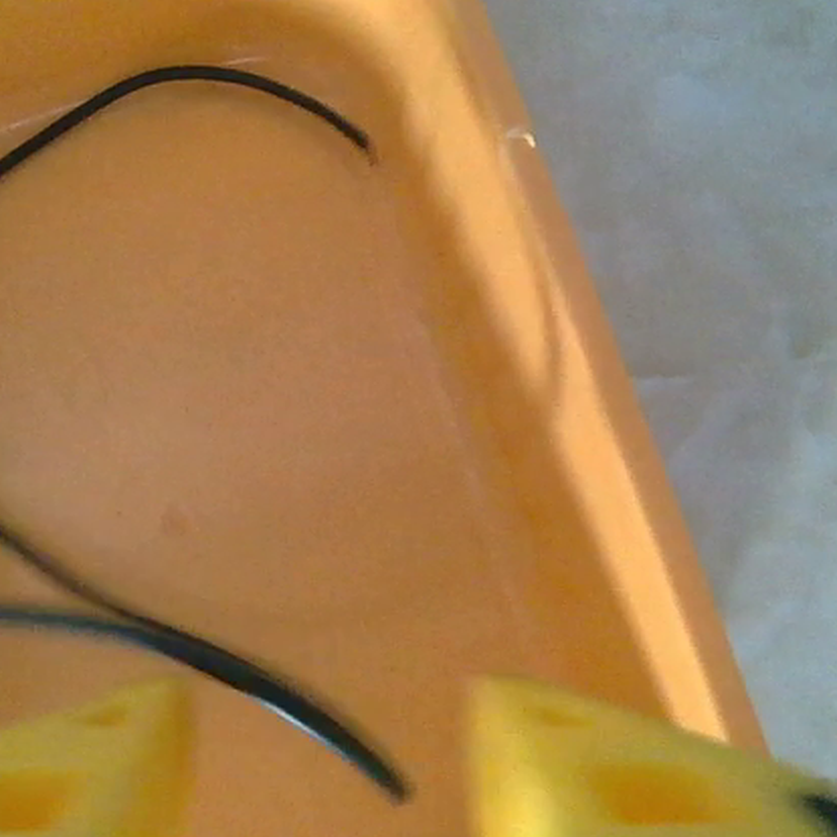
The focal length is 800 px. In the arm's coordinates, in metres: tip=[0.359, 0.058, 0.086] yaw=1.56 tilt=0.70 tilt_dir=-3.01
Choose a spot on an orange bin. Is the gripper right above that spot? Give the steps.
Orange bin: pixel (296, 385)
Spot straight below the gripper: (371, 672)
Error right in the image ≈ -0.015 m
Error up in the image ≈ 0.062 m
Image right, in the arm's axes = (cos(yaw), sin(yaw)) = (cos(1.56), sin(1.56)) = (0.011, 1.000)
Image up, in the arm's axes = (-sin(yaw), cos(yaw)) = (-1.000, 0.011)
Move = error right · image right + error up · image up = -0.015 · (0.011, 1.000) + 0.062 · (-1.000, 0.011) = (-0.062, -0.014) m
Target = tip + move = (0.359, 0.058) + (-0.062, -0.014) = (0.297, 0.044) m
Distance to move = √((-0.062)² + (-0.014)²) = 0.064 m
Lined up (within 0.02 m)? 0.064 ≥ 0.02, so no
